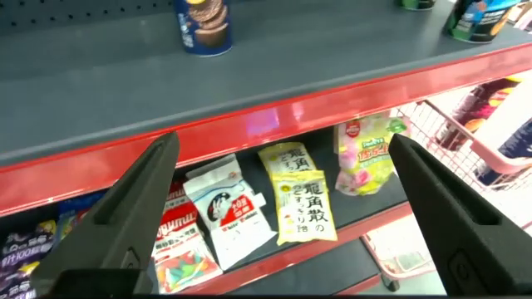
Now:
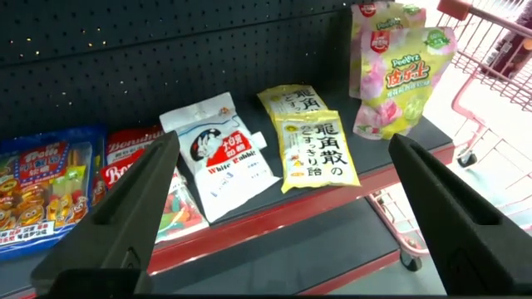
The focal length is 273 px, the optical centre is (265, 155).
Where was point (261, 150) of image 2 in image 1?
[261, 208]
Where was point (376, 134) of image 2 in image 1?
[353, 192]
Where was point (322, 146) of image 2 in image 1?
[309, 205]
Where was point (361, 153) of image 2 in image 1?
[341, 208]
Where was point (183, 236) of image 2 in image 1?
[203, 281]
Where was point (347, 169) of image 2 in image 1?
[327, 225]
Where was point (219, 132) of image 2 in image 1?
[228, 195]
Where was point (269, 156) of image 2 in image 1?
[268, 211]
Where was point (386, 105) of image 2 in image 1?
[359, 173]
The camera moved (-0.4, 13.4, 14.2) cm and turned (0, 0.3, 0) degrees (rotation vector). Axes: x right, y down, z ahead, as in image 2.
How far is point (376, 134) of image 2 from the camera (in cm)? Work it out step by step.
Same point in image 1: (353, 192)
Lens distortion: small
Corrected for the turn = (353, 192) rotated by (0, -0.3, 0) degrees = (351, 192)
Parallax in y = 192 - 134 = 58 px
Pixels from centre = 192 - 155 = 37 px
Depth = (focal length × move down - pixels from centre × move ahead) / parallax = (273 × 13.4 - 37 × 14.2) / 58 = (3658.2 - 525.4) / 58 = 3132.8 / 58 = 54.0 cm
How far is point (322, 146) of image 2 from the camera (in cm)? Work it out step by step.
Same point in image 1: (309, 205)
Lens distortion: small
Corrected for the turn = (309, 205) rotated by (0, -0.3, 0) degrees = (308, 205)
Parallax in y = 205 - 146 = 59 px
Pixels from centre = 205 - 155 = 50 px
Depth = (focal length × move down - pixels from centre × move ahead) / parallax = (273 × 13.4 - 50 × 14.2) / 59 = (3658.2 - 710) / 59 = 2948.2 / 59 = 50.0 cm
